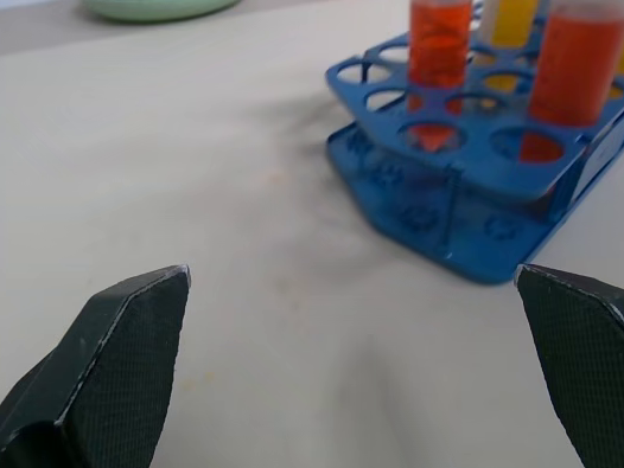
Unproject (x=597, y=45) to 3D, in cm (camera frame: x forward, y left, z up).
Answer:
(17.3, -10.6, 7.0)

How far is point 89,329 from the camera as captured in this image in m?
0.067

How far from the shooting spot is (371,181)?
237 millimetres

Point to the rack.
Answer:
[488,198]

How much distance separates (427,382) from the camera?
149 millimetres

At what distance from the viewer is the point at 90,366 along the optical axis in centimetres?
6.1

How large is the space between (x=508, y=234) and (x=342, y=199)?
78mm

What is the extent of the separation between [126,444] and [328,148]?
8.41 inches

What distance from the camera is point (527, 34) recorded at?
0.266 m

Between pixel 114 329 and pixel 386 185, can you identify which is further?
pixel 386 185

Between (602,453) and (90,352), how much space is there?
0.079 meters

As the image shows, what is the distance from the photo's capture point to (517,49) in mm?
265

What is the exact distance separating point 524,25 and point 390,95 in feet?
0.288

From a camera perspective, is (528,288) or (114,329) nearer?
(114,329)

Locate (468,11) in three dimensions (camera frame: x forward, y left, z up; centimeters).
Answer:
(21.5, -7.2, 10.3)

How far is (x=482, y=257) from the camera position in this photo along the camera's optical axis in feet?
0.629

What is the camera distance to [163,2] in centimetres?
46.5

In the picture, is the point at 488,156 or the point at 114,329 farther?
the point at 488,156
